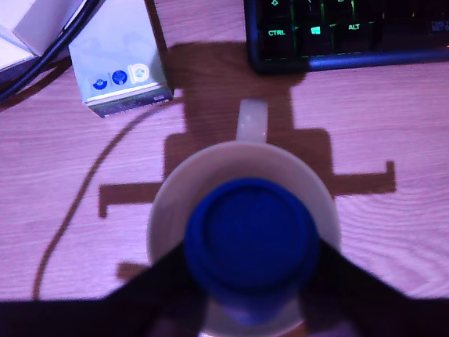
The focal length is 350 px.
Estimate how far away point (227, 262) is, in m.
0.074
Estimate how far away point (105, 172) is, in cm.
22.9
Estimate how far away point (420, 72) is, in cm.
24.5
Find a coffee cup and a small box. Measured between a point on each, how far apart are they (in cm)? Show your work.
Coffee cup: pixel (170, 196), depth ~ 15.5 cm
Small box: pixel (120, 70), depth ~ 20.8 cm
Offset in the image plane ~ 7.7 cm
Depth offset = 20.8 - 15.5 = 5.3 cm
Straight-line distance = sqrt(offset in the image plane**2 + depth offset**2) = sqrt(7.7**2 + 5.3**2) = 9.3 cm
